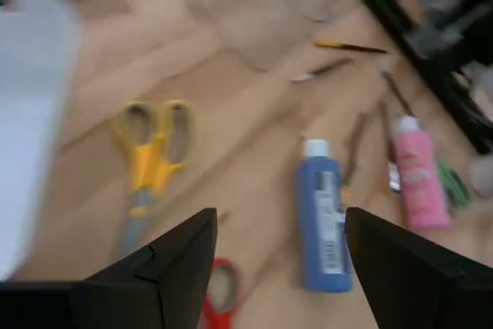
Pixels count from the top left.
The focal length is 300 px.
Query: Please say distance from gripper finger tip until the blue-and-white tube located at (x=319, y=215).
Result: 199 mm.
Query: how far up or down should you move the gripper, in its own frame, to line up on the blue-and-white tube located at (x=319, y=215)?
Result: Down: 92 mm.
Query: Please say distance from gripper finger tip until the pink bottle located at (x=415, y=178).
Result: 358 mm.
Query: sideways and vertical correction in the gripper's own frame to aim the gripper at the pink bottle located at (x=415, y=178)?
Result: Right: 206 mm, down: 96 mm.
